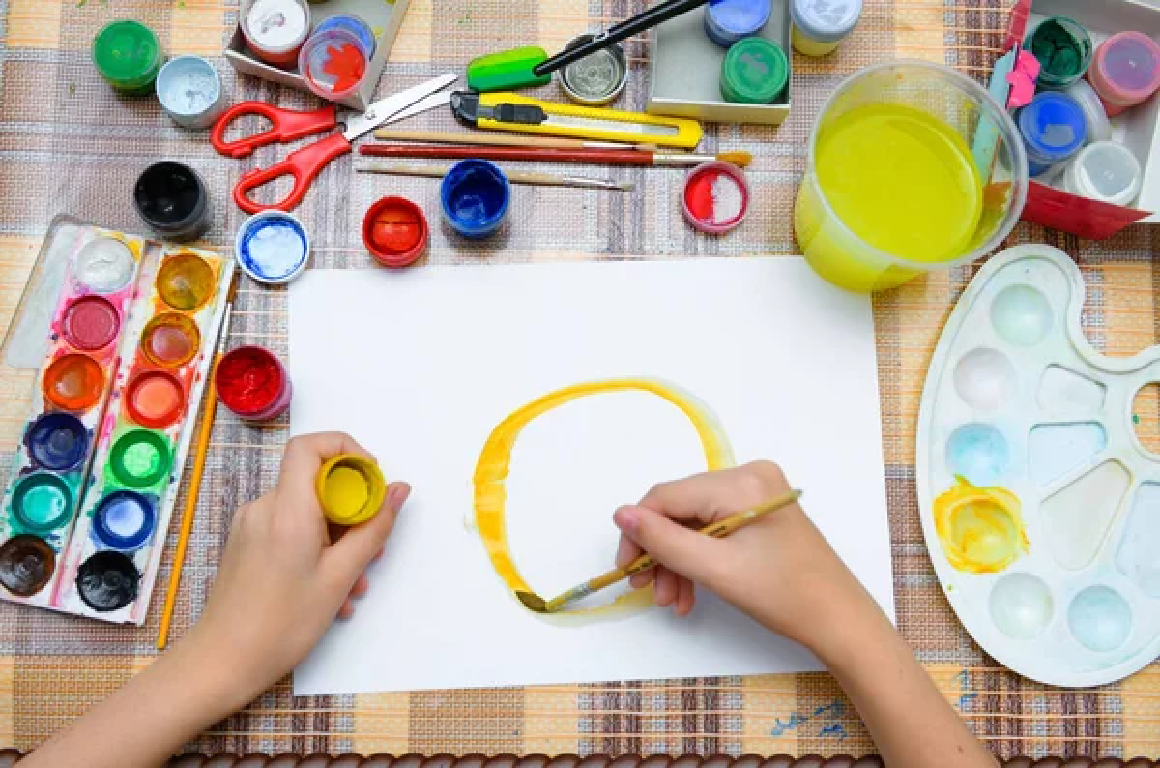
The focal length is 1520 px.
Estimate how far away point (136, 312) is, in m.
0.727
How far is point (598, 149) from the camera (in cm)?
74.2
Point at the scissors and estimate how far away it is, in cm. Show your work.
Pixel: (310, 126)
Endpoints: (221, 153), (457, 78)
Size in the image = √((457 - 221)² + (153 - 78)²) = 248 px
Real size ≈ 12.1 cm
Depth = focal length × real size / size in the image = 1520 × 12.1 / 248 = 74.2 cm
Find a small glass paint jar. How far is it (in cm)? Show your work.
Pixel: (1050, 130)
Endpoints: (1037, 175), (1062, 93)
Size in the image = √((1062 - 1037)² + (175 - 93)²) = 86 px
Real size ≈ 4.1 cm
Depth = focal length × real size / size in the image = 1520 × 4.1 / 86 = 72.5 cm
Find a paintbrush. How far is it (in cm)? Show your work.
Pixel: (559, 155)
Endpoints: (362, 147), (753, 159)
Size in the image = √((753 - 362)² + (159 - 147)²) = 391 px
Real size ≈ 19.2 cm
Depth = focal length × real size / size in the image = 1520 × 19.2 / 391 = 74.6 cm
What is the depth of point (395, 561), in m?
0.715
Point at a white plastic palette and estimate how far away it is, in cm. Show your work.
Pixel: (1052, 471)
Endpoints: (1006, 254), (1075, 683)
Size in the image = √((1075 - 1006)² + (683 - 254)²) = 435 px
Real size ≈ 21.0 cm
Depth = focal length × real size / size in the image = 1520 × 21.0 / 435 = 73.4 cm
